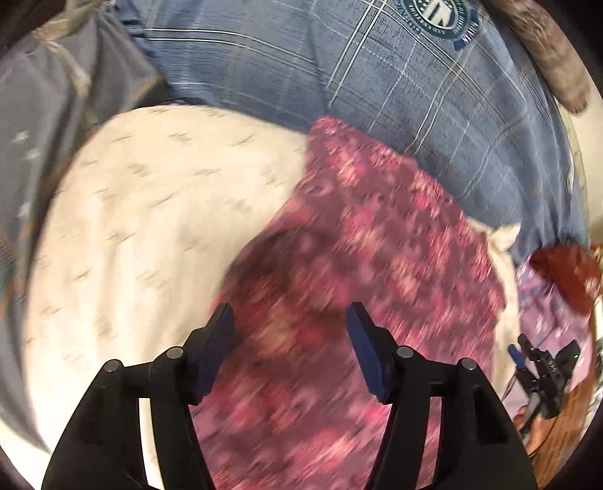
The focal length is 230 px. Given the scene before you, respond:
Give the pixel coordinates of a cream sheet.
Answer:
(151, 226)

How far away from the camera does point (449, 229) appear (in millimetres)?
287

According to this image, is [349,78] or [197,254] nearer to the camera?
[197,254]

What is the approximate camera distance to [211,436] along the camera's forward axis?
4.65 inches

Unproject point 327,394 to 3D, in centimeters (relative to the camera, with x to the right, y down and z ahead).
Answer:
(2.6, 11.9, 16.0)

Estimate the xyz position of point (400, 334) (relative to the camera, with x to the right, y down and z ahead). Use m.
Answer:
(0.104, 0.087, 0.202)

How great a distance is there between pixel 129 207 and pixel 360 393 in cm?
25.9

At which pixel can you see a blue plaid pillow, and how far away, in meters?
(415, 113), 0.309 meters

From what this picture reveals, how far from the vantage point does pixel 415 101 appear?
0.295 m

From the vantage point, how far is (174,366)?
0.064m

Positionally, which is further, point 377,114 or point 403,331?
point 377,114

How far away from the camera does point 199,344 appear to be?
0.257ft

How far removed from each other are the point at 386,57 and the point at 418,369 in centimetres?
39.9

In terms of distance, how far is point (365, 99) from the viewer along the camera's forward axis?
0.306 metres

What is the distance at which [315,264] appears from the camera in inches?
7.66

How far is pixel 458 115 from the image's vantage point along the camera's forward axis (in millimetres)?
294

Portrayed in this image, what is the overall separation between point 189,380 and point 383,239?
21.7cm

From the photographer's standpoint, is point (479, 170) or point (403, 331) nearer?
point (403, 331)

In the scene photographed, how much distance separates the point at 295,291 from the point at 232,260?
0.055 meters
